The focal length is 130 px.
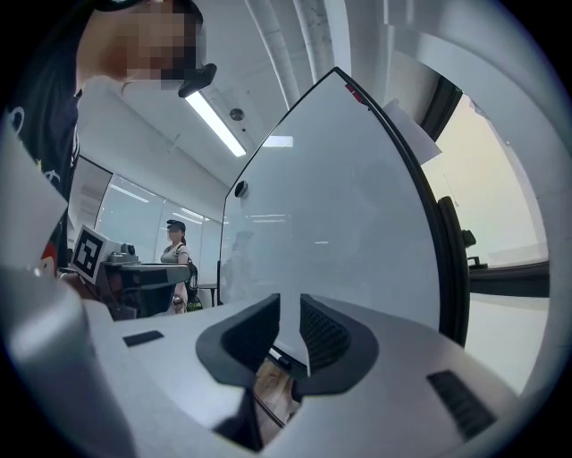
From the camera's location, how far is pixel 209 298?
8.797 ft

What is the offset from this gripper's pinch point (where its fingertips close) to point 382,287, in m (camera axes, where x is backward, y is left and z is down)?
(-0.070, -0.154, 0.039)

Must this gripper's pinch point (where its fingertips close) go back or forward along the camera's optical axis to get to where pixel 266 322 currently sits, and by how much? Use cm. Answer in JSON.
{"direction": "back", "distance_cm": 2.6}

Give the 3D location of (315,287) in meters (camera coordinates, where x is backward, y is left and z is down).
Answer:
(-0.281, -0.059, 0.130)

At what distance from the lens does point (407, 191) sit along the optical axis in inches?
6.45

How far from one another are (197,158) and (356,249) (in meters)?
3.657

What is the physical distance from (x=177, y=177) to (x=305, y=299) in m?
3.493

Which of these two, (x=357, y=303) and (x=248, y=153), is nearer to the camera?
(x=357, y=303)

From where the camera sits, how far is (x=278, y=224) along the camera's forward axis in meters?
0.426

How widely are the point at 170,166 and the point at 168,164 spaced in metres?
0.069

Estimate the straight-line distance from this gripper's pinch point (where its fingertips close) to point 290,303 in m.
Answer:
0.268

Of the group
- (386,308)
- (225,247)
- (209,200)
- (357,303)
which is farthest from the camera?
(209,200)

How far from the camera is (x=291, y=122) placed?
1.492 feet

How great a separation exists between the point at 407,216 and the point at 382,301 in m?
0.135

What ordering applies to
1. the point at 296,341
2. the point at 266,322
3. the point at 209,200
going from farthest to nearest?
the point at 209,200 → the point at 296,341 → the point at 266,322

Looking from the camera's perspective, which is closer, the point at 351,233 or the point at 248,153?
the point at 351,233

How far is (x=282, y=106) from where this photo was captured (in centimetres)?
167.3

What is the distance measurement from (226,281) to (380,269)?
2.934 feet

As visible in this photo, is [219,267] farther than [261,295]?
Yes

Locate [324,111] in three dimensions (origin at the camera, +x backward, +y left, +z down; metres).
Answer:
(-0.320, -0.109, -0.348)

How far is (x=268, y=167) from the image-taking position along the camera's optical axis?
544 mm

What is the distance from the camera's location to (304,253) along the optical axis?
1.056 ft

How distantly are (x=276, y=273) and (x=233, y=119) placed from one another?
2063 millimetres

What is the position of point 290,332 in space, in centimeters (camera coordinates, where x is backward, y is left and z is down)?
(-31.3, -0.8, 28.1)

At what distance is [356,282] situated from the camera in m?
0.212

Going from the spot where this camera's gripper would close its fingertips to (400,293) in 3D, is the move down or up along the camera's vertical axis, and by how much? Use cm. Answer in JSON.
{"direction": "down", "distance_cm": 4.3}

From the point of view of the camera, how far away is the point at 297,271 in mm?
332
